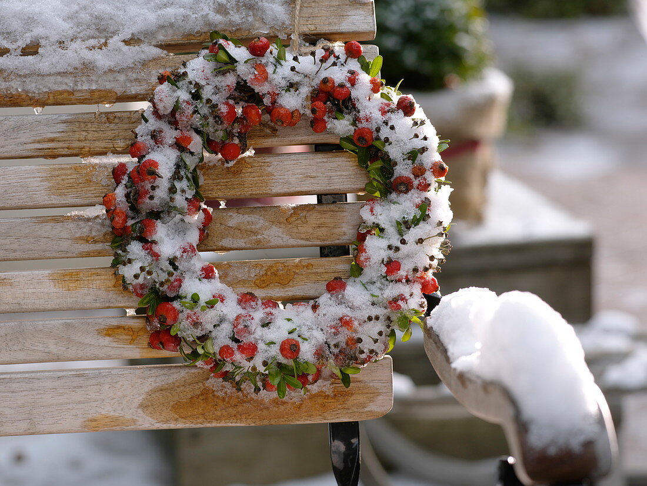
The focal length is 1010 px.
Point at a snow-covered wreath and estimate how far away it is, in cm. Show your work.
Pixel: (183, 218)
Edge pixels: (277, 42), (282, 396)
Apparent span = √((282 - 277)² + (396 - 42)²) = 354 px
Physical span ≈ 30.0 cm
Distance = focal length · physical span / apparent span = 1010 · 30.0 / 354 = 85.6 cm
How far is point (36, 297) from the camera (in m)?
0.892
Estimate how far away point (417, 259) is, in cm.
86.1
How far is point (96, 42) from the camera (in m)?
0.877
